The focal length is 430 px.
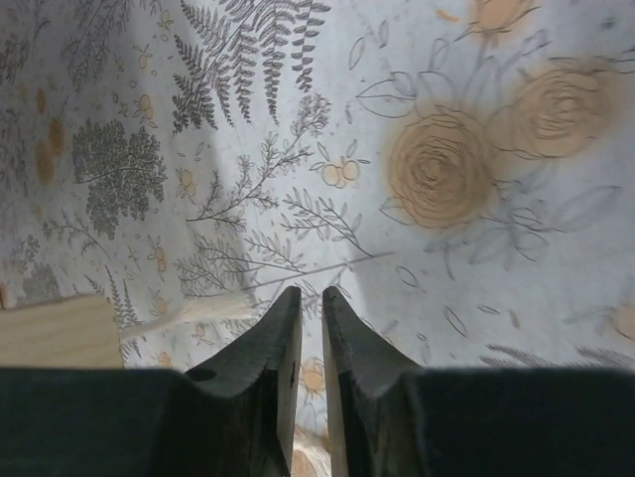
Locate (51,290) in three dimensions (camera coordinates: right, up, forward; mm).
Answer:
(-261, -51, 414)

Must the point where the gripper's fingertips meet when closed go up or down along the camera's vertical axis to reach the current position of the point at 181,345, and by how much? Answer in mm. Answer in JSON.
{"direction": "down", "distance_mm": 51}

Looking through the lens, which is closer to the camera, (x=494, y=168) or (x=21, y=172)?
(x=494, y=168)

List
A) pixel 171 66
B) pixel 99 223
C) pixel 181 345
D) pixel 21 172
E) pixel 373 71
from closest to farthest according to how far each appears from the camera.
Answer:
1. pixel 373 71
2. pixel 171 66
3. pixel 181 345
4. pixel 99 223
5. pixel 21 172

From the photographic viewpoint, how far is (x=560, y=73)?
0.13 metres

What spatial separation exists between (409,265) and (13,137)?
426 mm

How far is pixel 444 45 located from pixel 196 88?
0.14 metres

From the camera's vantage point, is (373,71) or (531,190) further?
(373,71)

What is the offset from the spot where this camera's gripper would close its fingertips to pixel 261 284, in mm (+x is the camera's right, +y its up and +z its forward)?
(-27, -4, 75)

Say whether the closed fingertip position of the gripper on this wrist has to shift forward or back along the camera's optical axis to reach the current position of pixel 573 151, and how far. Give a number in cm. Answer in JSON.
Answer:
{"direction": "back", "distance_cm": 1.9}

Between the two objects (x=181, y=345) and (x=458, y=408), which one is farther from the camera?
(x=181, y=345)

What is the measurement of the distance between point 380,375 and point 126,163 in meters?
0.27

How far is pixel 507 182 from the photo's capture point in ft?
0.47

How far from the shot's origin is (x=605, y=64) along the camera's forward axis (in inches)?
4.80

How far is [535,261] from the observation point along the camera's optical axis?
141mm

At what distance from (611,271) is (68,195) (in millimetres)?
374

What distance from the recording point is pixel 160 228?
277 millimetres

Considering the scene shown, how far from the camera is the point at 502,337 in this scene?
151mm

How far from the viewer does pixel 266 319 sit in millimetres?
109

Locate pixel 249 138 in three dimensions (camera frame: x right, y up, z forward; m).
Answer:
(-0.034, 0.050, 0.214)

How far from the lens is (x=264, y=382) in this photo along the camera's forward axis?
0.07m

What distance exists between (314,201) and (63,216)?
0.917 feet

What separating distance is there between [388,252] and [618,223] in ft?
0.26

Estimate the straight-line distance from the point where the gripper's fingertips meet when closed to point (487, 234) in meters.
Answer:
0.07

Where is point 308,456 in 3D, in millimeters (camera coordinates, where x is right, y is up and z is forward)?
(-5, -113, 221)

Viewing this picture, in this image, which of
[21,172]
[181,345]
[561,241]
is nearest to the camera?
[561,241]

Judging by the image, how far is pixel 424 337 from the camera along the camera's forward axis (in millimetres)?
170
